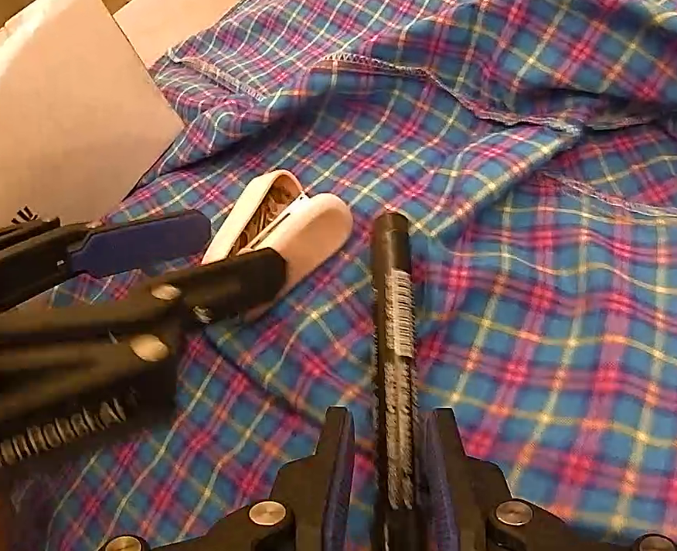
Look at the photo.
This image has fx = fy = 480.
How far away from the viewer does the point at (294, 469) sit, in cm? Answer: The depth of the point at (294, 469) is 9 cm.
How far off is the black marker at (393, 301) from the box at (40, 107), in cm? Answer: The distance separating the box at (40, 107) and the black marker at (393, 301) is roughly 20 cm.
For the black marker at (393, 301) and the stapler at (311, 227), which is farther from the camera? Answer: Of the black marker at (393, 301) and the stapler at (311, 227), the one sitting further away is the stapler.
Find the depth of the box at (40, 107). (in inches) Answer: In this image, the depth of the box at (40, 107) is roughly 8 in.
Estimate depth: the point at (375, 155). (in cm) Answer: Along the camera's viewing axis, the point at (375, 155) is 21 cm out.
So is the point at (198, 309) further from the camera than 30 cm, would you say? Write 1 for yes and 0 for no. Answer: 0
